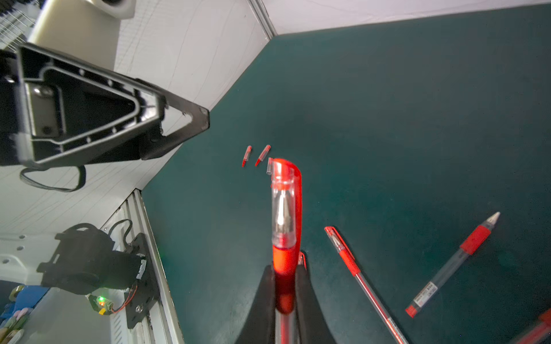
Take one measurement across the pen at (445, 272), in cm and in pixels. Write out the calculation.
Real size ~ 13.7 cm
Edge pixels: (409, 314), (499, 212)
Size in the image = sqrt((499 - 409)**2 + (314 - 212)**2) = 136 px
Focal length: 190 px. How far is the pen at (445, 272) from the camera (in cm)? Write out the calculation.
Depth = focal length * real size / size in the image = 190 * 13.7 / 136 = 19.1 cm
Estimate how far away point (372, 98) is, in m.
0.36
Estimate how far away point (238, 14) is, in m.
0.64
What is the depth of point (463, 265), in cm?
19.5
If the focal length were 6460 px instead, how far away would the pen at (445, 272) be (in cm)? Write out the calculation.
Depth = focal length * real size / size in the image = 6460 * 13.7 / 136 = 650.8 cm
